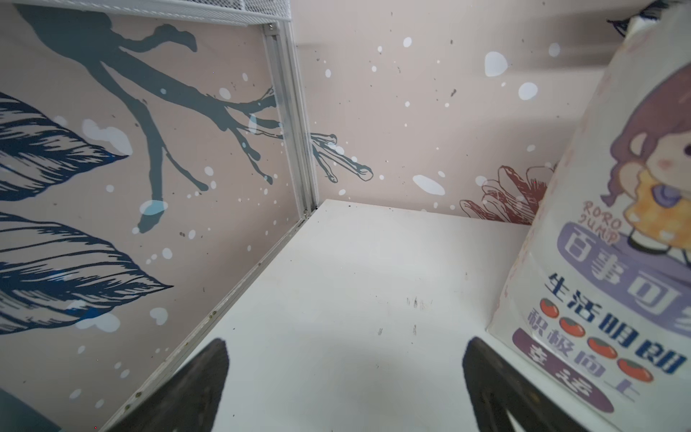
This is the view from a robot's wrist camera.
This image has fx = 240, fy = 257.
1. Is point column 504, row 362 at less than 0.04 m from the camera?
no
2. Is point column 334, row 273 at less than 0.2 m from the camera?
no
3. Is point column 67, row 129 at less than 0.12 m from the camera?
no
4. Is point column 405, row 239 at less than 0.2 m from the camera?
no
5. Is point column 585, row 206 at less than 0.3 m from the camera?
yes
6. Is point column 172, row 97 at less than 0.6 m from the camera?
yes
